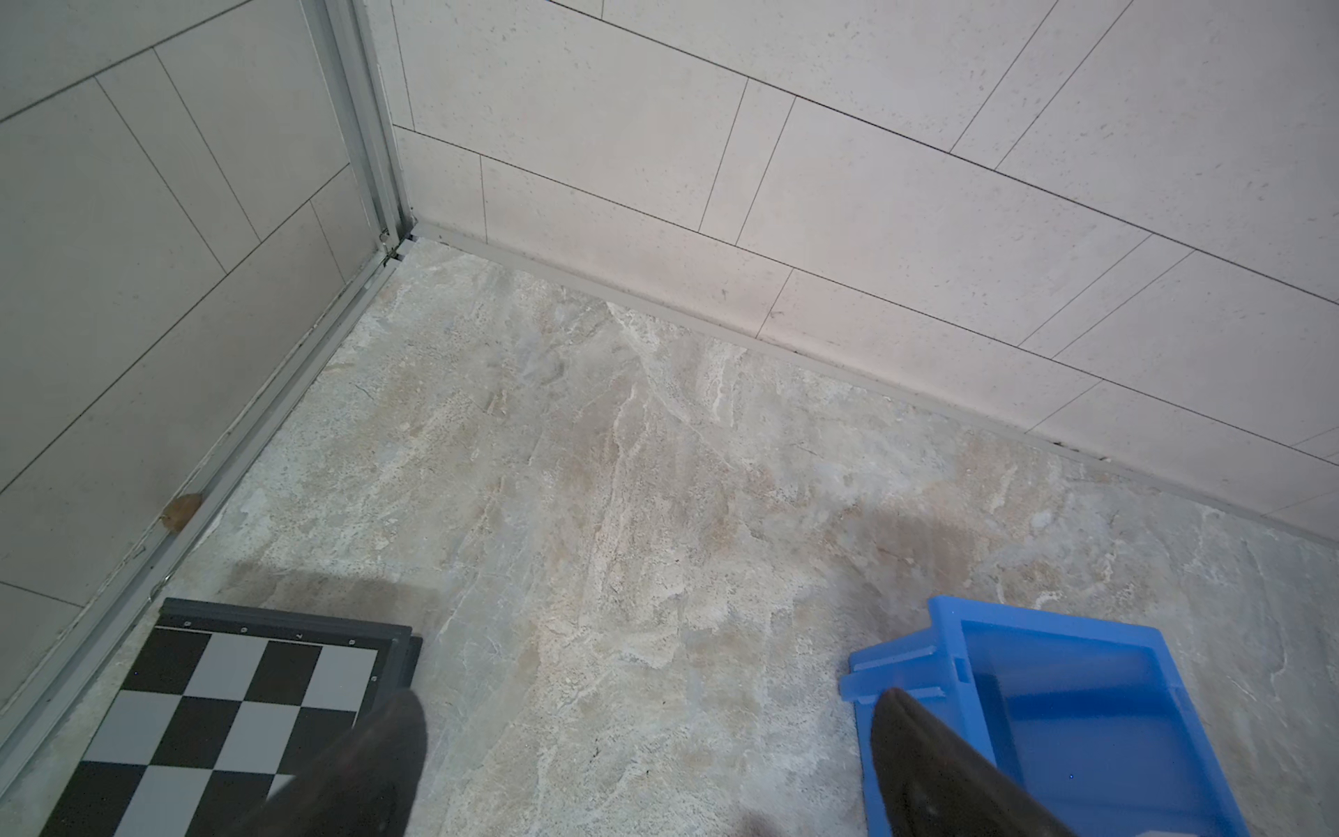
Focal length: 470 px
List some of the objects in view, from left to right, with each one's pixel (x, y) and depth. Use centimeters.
- black and white checkerboard: [220, 706], 22.3 cm
- blue plastic bin: [1097, 720], 28.6 cm

